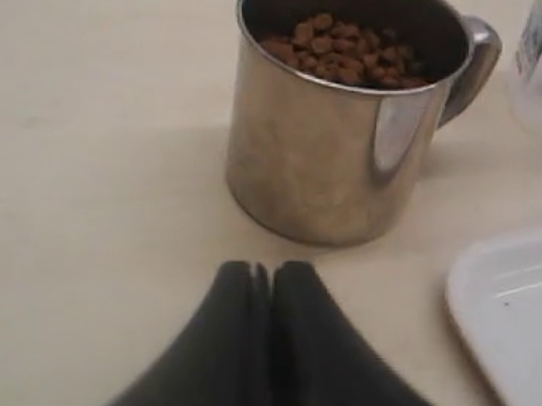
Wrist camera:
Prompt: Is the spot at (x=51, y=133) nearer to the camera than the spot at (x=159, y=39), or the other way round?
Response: The spot at (x=51, y=133).

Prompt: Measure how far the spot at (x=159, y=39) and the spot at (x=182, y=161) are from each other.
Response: 3.6 in.

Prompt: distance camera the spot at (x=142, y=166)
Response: 11.7 in.

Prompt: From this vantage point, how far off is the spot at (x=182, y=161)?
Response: 11.9 in.

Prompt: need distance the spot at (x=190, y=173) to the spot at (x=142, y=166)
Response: 0.8 in.

